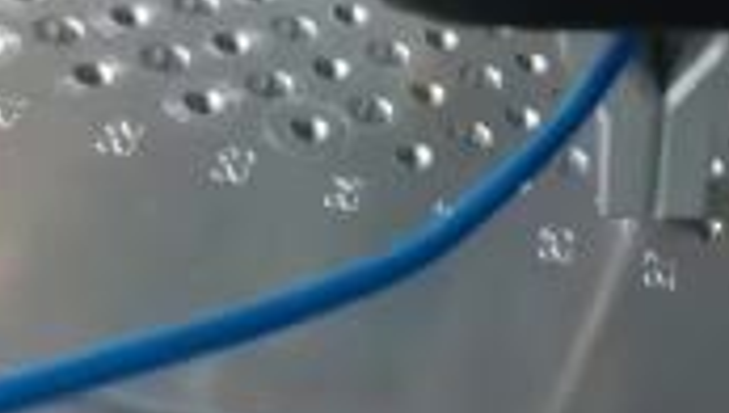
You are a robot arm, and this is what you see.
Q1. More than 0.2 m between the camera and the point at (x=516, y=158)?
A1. yes

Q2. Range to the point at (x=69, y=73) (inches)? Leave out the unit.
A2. 10

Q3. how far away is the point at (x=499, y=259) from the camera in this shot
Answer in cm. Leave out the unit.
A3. 23

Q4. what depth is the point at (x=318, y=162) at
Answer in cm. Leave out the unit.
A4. 24

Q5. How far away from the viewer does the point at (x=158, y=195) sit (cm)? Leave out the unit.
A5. 23

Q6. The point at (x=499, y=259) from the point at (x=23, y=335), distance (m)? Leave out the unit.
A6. 0.08

